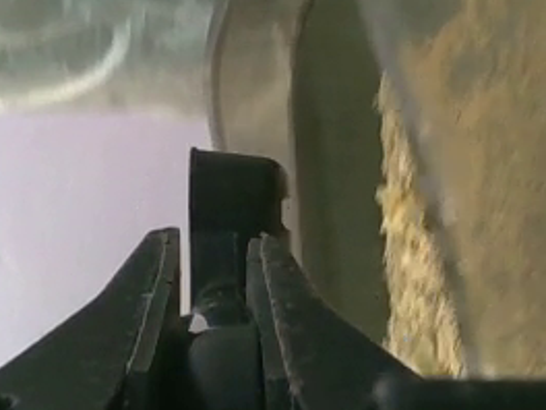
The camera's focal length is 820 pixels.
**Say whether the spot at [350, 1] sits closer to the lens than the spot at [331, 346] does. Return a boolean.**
False

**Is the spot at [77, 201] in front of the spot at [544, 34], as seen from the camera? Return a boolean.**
False

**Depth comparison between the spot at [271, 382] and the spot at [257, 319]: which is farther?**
spot at [257, 319]

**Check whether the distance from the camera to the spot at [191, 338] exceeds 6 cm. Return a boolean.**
True

